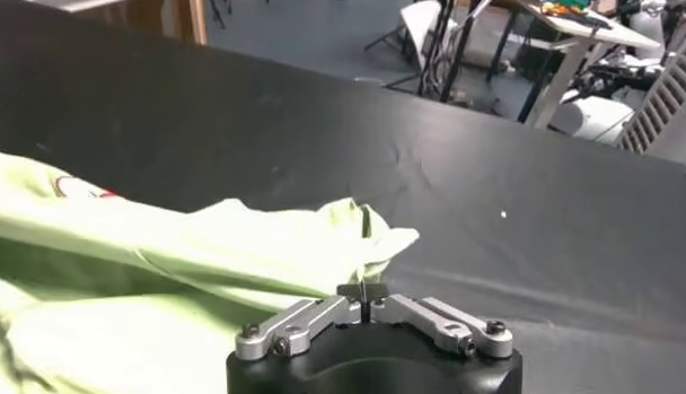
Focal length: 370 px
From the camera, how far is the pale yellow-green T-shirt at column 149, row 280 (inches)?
9.9 in
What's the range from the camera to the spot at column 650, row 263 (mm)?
360 mm
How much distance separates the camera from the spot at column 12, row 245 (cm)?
24.8 cm
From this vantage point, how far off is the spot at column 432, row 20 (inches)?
121.8 in
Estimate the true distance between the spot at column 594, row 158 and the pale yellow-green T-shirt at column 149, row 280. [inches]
21.9 in
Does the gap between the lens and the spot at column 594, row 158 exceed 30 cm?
yes
